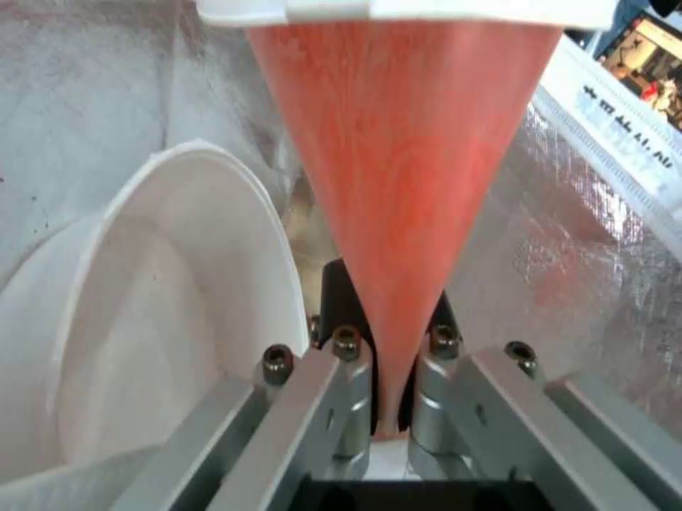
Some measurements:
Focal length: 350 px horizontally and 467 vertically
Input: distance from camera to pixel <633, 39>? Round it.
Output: Pixel <633, 39> sits about 103 centimeters away.
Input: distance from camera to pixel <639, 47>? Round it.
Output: Pixel <639, 47> sits about 102 centimeters away.
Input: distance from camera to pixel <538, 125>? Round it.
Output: Pixel <538, 125> sits about 21 centimeters away.
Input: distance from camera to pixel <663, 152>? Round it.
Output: Pixel <663, 152> sits about 18 centimeters away.
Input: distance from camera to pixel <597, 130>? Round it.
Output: Pixel <597, 130> sits about 20 centimeters away.
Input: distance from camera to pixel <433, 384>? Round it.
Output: Pixel <433, 384> sits about 9 centimeters away.
